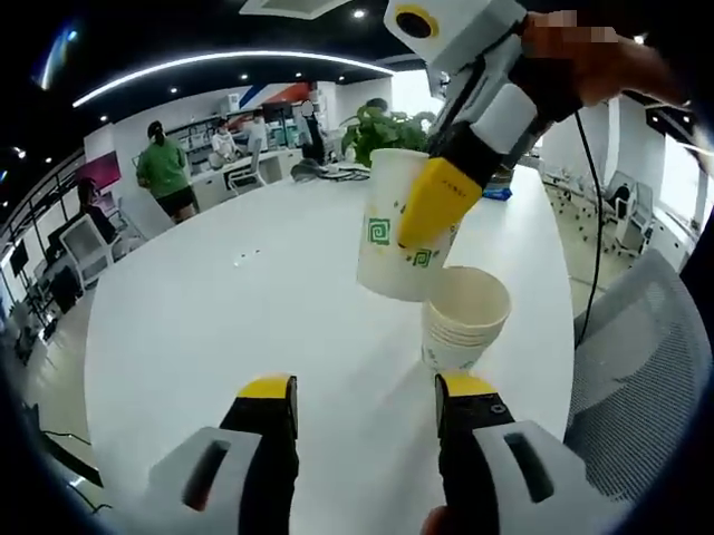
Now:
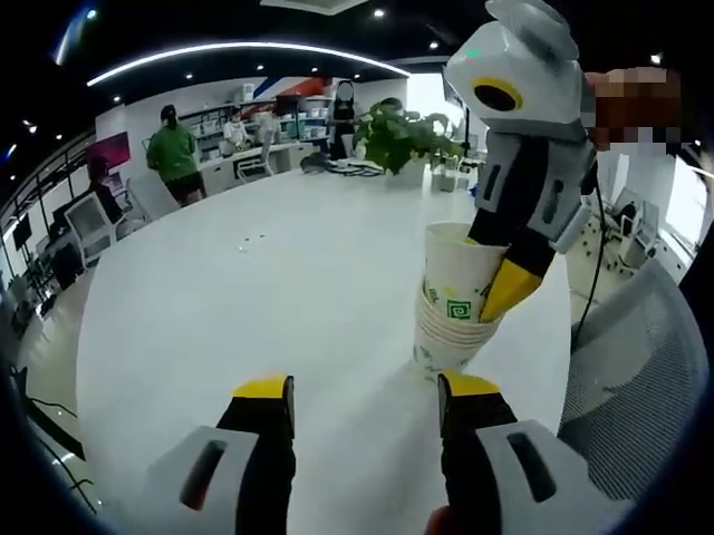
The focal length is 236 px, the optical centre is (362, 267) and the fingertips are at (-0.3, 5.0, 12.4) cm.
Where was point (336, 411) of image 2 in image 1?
[345, 417]
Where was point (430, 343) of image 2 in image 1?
[435, 345]
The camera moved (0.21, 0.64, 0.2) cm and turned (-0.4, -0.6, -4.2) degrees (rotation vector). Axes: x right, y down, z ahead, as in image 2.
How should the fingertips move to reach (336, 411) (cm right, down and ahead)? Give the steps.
Match in image 1: (345, 417)
Lens distortion: too large to triangulate
Estimated depth ≈ 19.0 cm
Right of the camera ≈ -2.5 cm
Down from the camera ≈ 13.5 cm
From the fingertips = (right, down, depth) - fingertips = (-2.5, 13.5, 19.0) - (-0.3, 5.0, 12.4) = (-2.2, 8.5, 6.6) cm
Between the fingers? no
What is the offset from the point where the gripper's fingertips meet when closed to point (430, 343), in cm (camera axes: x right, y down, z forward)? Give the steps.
Match in image 1: (435, 345)
Lens distortion: small
With the camera's turn undone = (435, 345) rotated by (0.4, 0.6, 4.2) degrees = (432, 349)
Disparity in y = 349 - 343 = 6 px, too small to triangulate
Estimated depth ≈ 17.4 cm
Right of the camera ≈ 5.3 cm
Down from the camera ≈ 6.0 cm
From the fingertips = (right, down, depth) - fingertips = (5.3, 6.0, 17.4) - (-0.3, 5.0, 12.4) = (5.6, 1.0, 5.0) cm
Between the fingers? no
